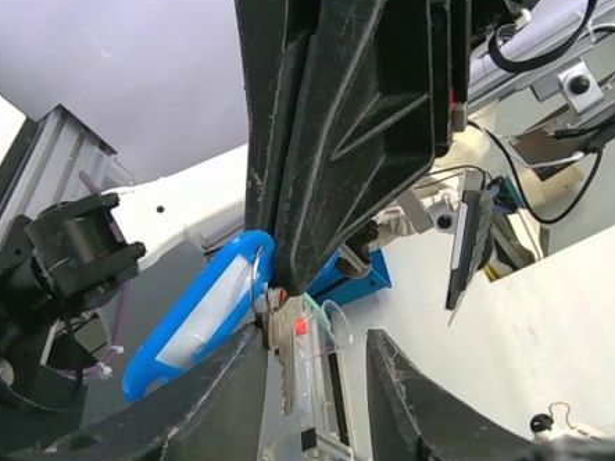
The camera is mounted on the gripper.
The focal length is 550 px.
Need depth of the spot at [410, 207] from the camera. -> Approx. 85.0 centimeters
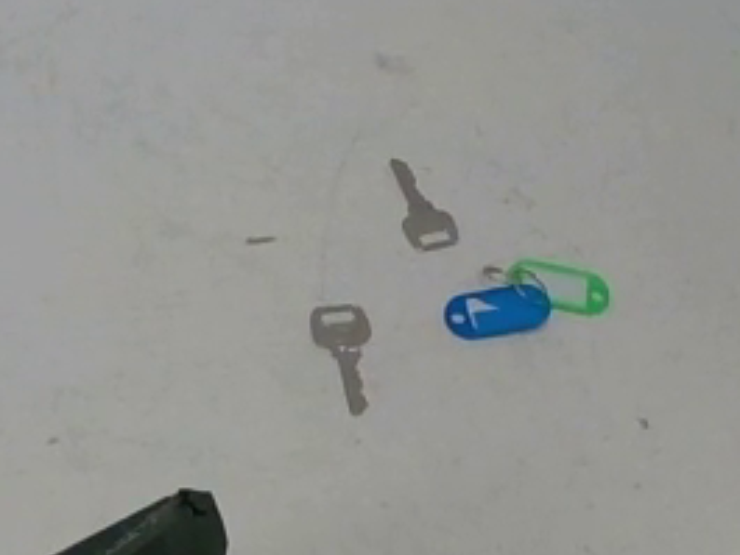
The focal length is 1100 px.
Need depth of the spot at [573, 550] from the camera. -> Approx. 42.9 centimeters
